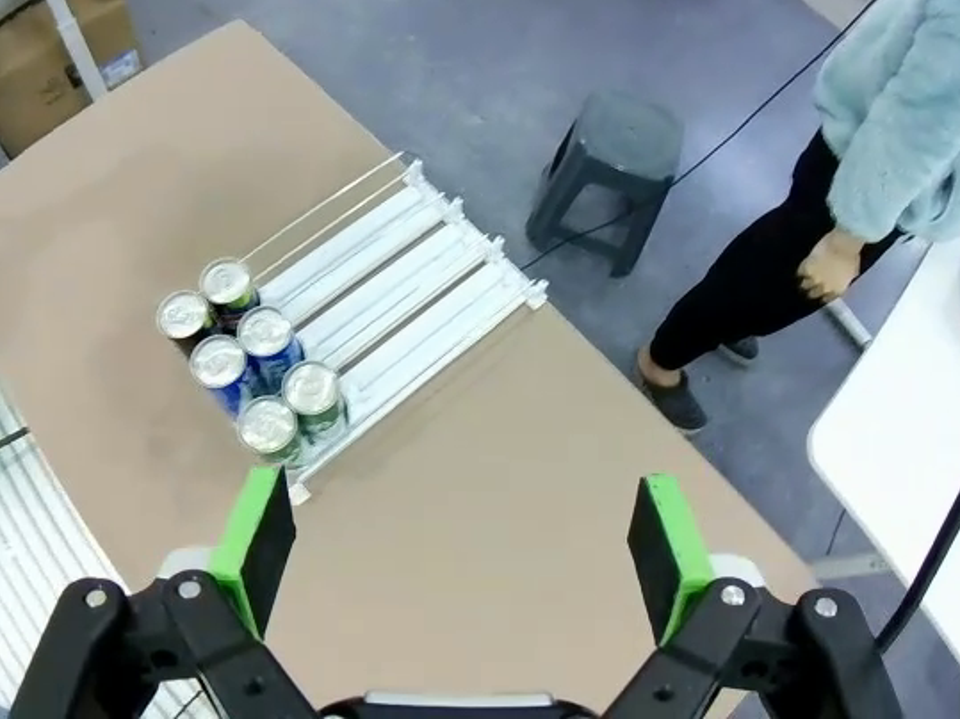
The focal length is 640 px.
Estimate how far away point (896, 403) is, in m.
0.765
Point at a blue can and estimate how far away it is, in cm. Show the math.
Position in the image: (268, 340)
Edge pixels: (248, 359), (295, 337)
Size in the image = √((295 - 248)² + (359 - 337)²) = 52 px
Physical size ≈ 4.9 cm
Distance = focal length × physical size / size in the image = 640 × 4.9 / 52 = 60.3 cm
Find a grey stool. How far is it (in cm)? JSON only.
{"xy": [624, 141], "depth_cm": 149.7}
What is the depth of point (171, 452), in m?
0.665
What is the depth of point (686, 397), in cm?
163.9
